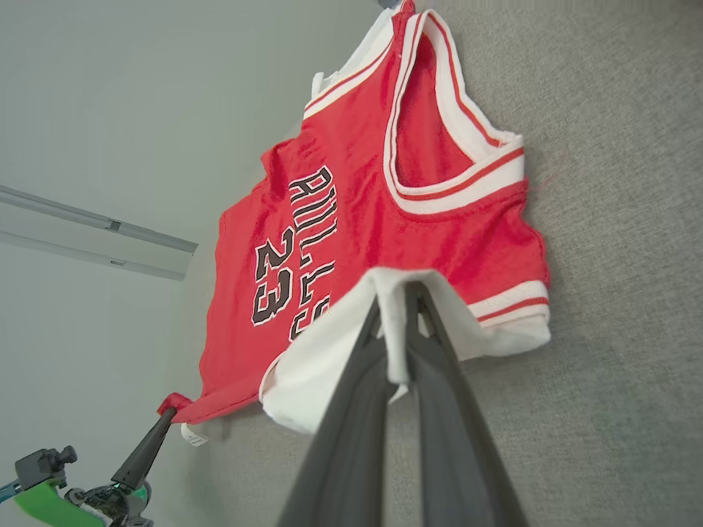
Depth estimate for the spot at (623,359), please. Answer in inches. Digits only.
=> 5.0
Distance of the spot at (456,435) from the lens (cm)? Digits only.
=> 6.1
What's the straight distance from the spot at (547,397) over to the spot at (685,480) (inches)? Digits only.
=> 2.0
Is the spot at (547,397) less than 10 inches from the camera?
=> Yes
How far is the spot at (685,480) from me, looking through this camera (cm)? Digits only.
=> 10.9
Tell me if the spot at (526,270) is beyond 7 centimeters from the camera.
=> Yes
